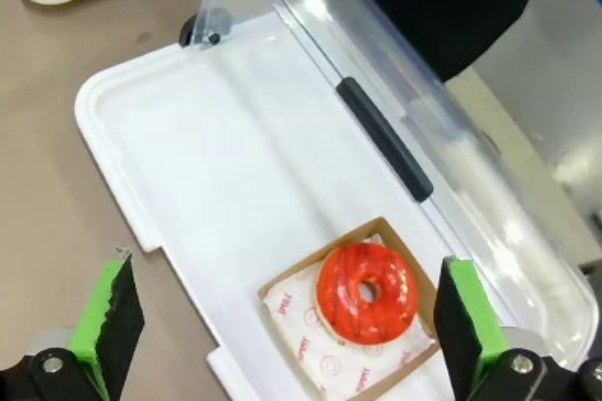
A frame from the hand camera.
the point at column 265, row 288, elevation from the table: 1 in
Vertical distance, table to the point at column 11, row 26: 0 in
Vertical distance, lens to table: 19 in
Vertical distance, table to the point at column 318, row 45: 8 in
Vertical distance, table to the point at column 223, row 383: 1 in
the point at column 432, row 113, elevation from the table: 8 in
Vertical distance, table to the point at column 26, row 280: 0 in
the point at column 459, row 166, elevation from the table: 8 in
